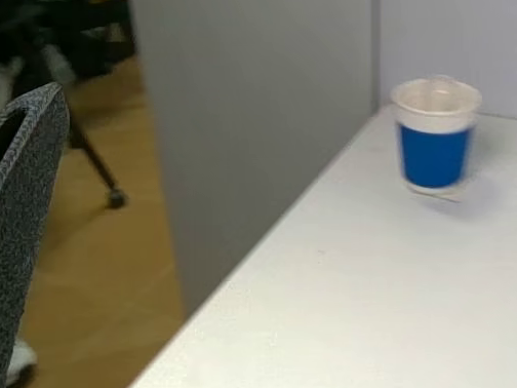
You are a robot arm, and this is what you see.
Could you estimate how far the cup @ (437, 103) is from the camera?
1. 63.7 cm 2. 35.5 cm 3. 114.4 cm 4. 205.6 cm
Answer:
1.
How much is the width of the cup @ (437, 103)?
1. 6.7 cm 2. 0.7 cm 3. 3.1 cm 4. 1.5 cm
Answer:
1.
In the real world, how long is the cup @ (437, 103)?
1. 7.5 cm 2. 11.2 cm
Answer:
2.
